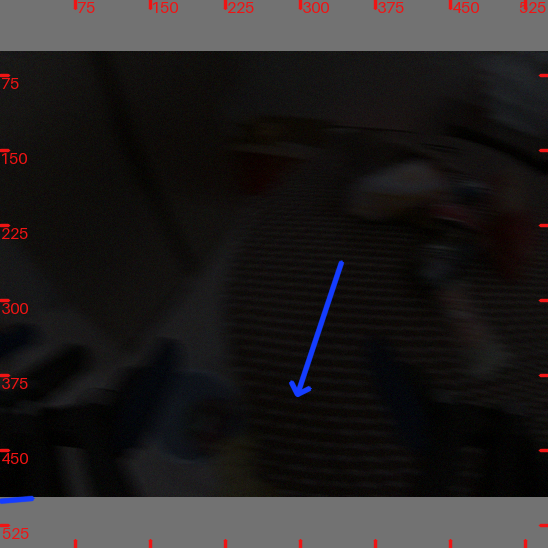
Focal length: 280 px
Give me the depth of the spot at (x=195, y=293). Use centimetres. roughly 111.1cm
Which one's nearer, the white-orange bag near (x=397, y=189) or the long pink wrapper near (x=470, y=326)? the long pink wrapper
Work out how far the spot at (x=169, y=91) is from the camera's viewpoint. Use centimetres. roughly 69.9cm
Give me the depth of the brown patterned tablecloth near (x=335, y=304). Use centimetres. roughly 19.5cm
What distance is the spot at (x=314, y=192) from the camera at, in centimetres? roughly 28.7cm
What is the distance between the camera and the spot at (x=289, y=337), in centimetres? roughly 18.3cm
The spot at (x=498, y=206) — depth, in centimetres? roughly 16.0cm
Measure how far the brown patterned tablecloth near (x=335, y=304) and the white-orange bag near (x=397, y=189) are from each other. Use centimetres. roughly 10.4cm
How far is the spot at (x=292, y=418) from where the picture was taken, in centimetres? roughly 14.8cm
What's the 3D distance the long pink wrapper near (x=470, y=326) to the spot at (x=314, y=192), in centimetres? roughly 20.4cm
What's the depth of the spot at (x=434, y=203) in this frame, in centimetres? roughly 21.8cm
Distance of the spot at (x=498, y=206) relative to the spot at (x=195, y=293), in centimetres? roughly 108.6cm
